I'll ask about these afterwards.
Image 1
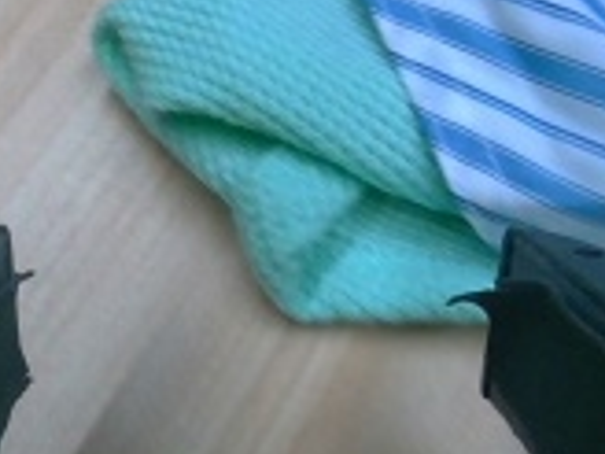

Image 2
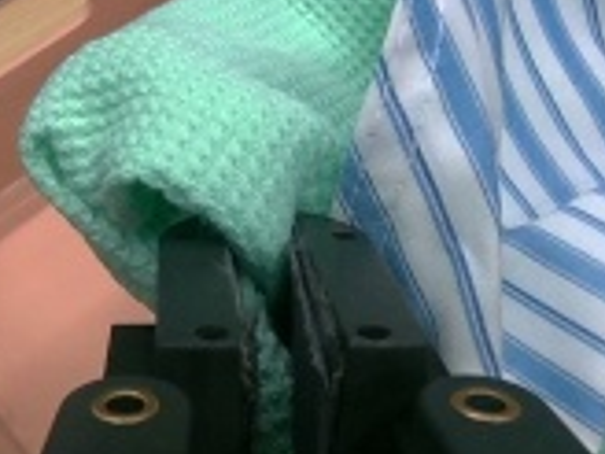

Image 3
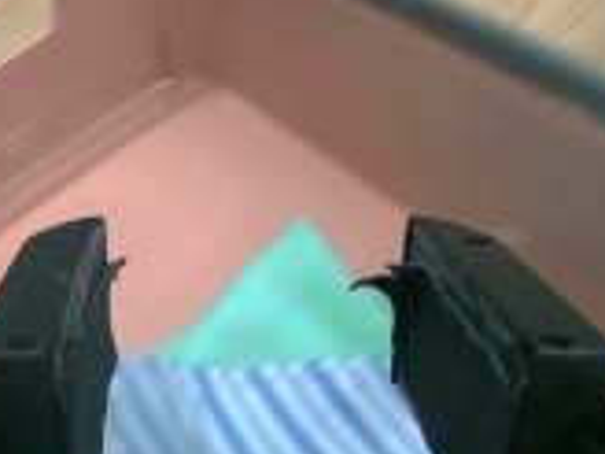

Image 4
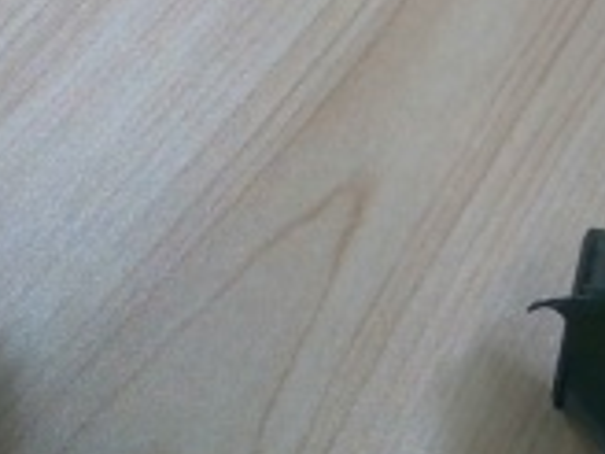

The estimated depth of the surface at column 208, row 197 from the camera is 11.5cm.
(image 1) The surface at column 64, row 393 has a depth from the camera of 11.8cm.
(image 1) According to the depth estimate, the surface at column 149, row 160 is 14.1cm from the camera.
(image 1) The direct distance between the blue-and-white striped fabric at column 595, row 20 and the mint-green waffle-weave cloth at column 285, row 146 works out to 5.2cm.
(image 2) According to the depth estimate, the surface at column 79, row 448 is 6.4cm from the camera.
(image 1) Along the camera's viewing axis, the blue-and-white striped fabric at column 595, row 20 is 13.6cm out.
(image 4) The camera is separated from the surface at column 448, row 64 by 13.1cm.
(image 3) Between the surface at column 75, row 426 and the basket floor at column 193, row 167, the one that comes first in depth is the surface at column 75, row 426.
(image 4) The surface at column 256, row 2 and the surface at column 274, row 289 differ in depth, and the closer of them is the surface at column 274, row 289.
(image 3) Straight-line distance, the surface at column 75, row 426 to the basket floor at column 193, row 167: 25.0cm.
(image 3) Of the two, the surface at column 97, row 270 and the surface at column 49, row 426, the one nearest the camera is the surface at column 49, row 426.
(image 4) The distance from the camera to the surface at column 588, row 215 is 12.1cm.
